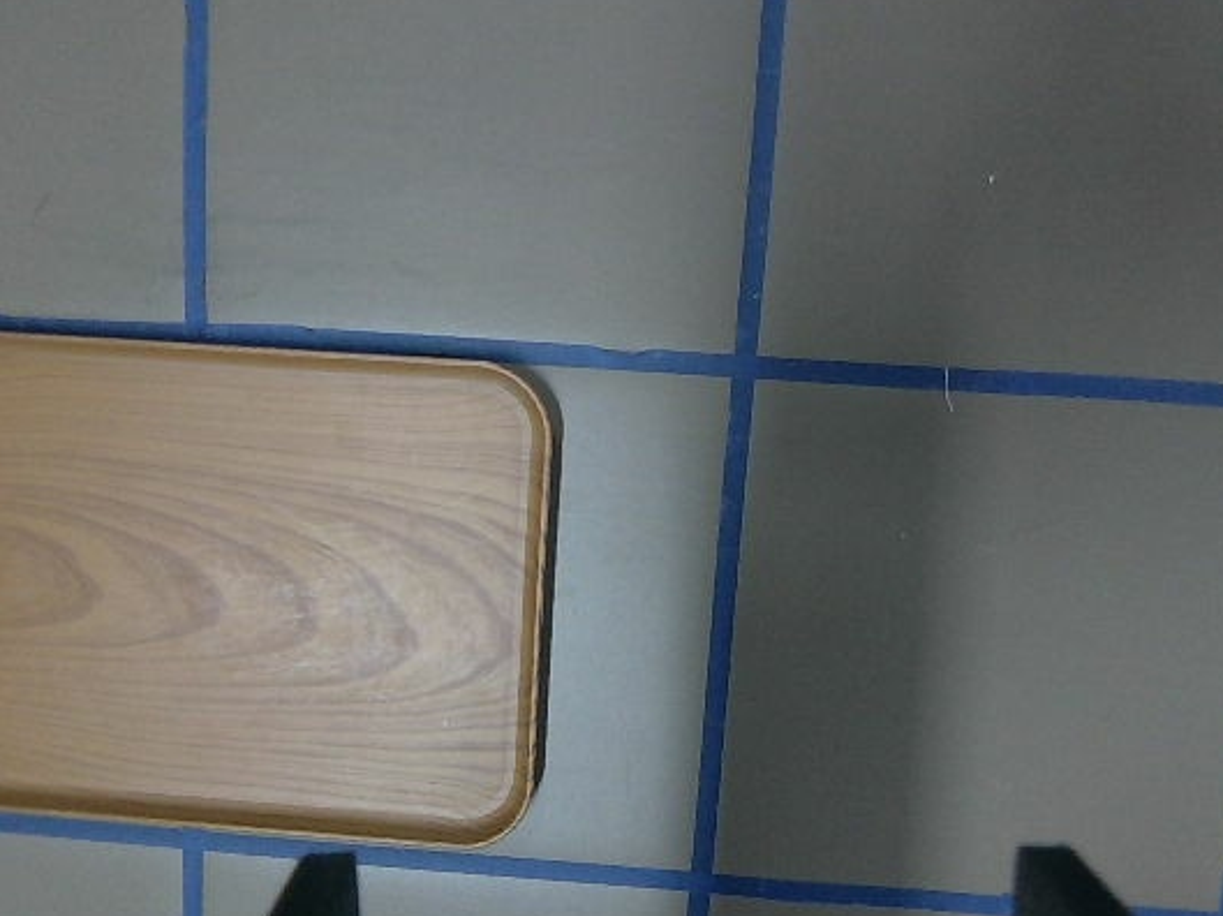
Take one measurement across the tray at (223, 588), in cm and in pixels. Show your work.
True span ≈ 22.6 cm
Edges: (186, 823), (216, 347)
Apparent span = sqrt((216 - 186)^2 + (823 - 347)^2) = 477 px
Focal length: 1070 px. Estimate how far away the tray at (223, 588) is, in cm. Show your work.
Distance = focal length * true span / apparent span = 1070 * 22.6 / 477 = 50.7 cm
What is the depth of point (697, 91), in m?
0.451
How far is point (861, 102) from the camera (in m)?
0.448
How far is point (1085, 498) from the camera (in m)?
0.467
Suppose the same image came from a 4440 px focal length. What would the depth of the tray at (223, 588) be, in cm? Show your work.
Distance = focal length * true span / apparent span = 4440 * 22.6 / 477 = 210.4 cm
